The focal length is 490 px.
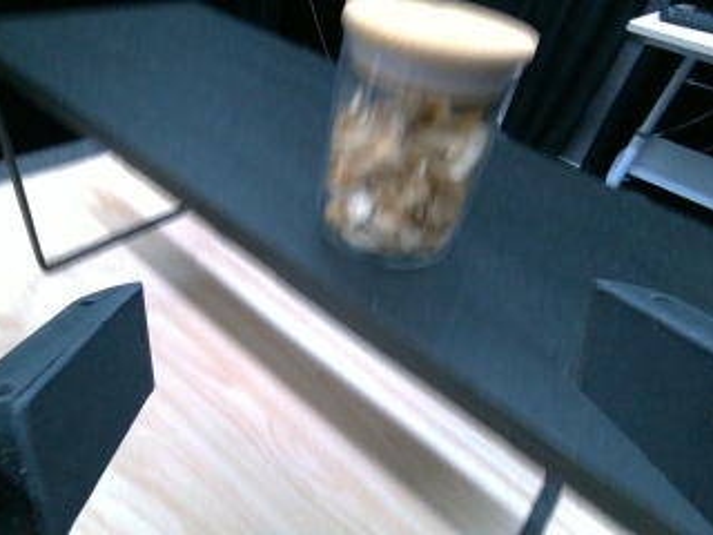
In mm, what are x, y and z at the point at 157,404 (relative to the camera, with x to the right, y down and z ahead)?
(-140, 96, 329)

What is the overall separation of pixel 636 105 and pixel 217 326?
1689 mm

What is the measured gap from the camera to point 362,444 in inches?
13.57

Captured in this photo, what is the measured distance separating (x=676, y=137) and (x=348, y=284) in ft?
6.021

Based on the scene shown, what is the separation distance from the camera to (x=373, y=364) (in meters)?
0.400

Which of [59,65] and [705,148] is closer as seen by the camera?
[59,65]

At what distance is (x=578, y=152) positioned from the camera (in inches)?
69.96

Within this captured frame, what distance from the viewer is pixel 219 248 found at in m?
0.463

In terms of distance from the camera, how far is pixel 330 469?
32.5cm

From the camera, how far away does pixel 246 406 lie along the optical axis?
0.344 m

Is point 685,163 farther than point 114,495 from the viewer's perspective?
Yes

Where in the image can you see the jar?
(420, 132)

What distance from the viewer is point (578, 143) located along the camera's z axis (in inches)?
69.44

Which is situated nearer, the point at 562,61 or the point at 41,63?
the point at 41,63

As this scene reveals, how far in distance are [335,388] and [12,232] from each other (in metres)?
0.328

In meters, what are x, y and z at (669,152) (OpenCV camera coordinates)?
(1.006, -0.370, 1.636)

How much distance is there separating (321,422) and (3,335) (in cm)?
24.7

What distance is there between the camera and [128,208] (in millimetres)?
480
